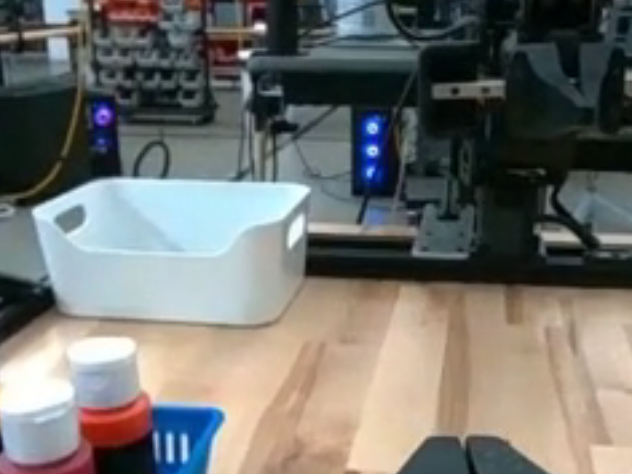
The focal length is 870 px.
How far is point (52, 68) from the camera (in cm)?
474.7
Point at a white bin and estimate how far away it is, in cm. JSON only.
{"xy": [202, 274], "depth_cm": 63.9}
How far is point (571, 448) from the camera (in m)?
0.484
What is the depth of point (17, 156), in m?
4.482
